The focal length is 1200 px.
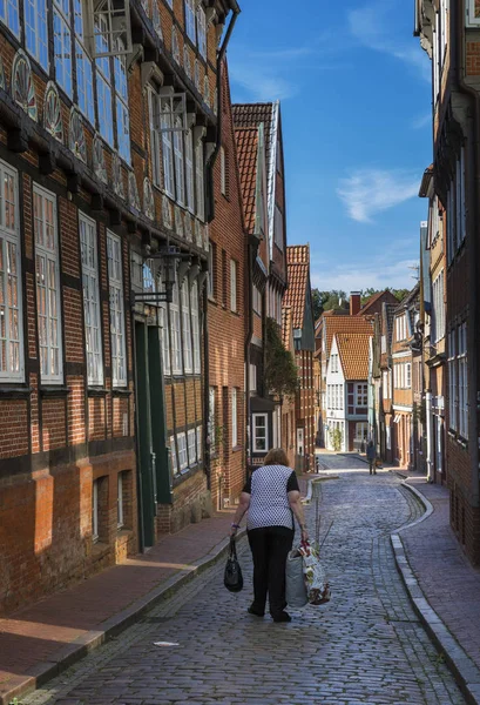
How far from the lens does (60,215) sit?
499 inches

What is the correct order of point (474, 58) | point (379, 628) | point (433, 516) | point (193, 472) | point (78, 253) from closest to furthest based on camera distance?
point (379, 628), point (78, 253), point (474, 58), point (193, 472), point (433, 516)

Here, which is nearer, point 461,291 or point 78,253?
point 78,253

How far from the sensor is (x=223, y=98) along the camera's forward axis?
28.9 meters

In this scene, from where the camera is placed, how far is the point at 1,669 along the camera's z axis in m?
8.06

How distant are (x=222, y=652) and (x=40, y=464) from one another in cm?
321

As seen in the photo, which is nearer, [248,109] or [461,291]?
[461,291]

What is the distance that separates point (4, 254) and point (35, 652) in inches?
141

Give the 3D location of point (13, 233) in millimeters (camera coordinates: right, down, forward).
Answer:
(-2045, -1076, 10820)

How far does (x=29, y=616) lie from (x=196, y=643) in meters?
1.60

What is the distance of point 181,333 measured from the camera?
71.5 feet

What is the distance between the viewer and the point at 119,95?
54.1 ft

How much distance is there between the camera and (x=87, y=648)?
366 inches

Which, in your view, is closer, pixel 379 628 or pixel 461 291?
pixel 379 628

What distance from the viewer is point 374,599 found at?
1343 centimetres

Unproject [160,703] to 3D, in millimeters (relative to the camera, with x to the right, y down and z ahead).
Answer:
(-496, 2175, 7441)

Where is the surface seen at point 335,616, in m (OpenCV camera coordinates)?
(0.93, 2.57, 11.71)

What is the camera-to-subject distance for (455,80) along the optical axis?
16266 millimetres

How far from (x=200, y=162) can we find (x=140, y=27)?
7292 millimetres

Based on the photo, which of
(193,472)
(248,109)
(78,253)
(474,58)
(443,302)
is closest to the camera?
(78,253)

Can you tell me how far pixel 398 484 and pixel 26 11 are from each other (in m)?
36.2

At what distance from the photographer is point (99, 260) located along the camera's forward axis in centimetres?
1474

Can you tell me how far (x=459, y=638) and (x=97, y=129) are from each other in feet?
25.6
